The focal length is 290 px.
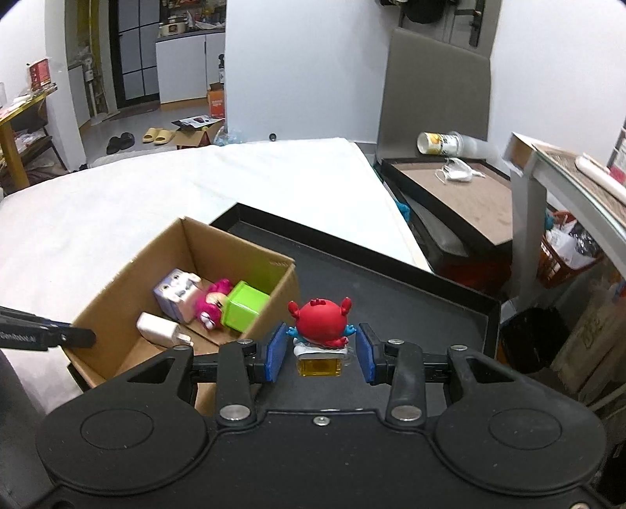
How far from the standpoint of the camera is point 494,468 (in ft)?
0.115

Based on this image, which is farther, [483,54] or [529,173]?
[483,54]

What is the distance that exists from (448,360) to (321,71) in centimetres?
166.5

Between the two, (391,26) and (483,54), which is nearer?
(483,54)

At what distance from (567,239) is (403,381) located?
2.043 feet

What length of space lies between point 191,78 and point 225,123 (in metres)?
1.291

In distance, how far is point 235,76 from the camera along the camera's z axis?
130.3cm

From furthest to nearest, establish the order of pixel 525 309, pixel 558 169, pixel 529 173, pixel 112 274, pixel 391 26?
1. pixel 391 26
2. pixel 525 309
3. pixel 112 274
4. pixel 529 173
5. pixel 558 169

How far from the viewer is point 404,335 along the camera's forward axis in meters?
0.335

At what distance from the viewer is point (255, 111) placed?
1475mm

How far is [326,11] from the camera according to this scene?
1.109m

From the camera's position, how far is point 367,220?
495mm

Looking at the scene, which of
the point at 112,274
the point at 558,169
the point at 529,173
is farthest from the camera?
the point at 112,274

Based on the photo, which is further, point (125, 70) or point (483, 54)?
point (125, 70)

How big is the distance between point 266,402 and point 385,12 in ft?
5.794

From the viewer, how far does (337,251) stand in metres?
0.411

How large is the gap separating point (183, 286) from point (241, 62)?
1459mm

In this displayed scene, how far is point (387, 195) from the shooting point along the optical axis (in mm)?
554

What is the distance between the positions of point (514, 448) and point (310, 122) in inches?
69.32

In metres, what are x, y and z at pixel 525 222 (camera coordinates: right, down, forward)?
(0.286, -0.052, 0.337)

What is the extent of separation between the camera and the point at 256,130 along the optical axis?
1.560m

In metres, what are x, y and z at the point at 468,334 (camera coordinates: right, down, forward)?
(0.189, 0.098, 0.336)

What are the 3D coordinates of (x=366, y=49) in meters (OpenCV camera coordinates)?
(0.240, -1.155, 1.300)
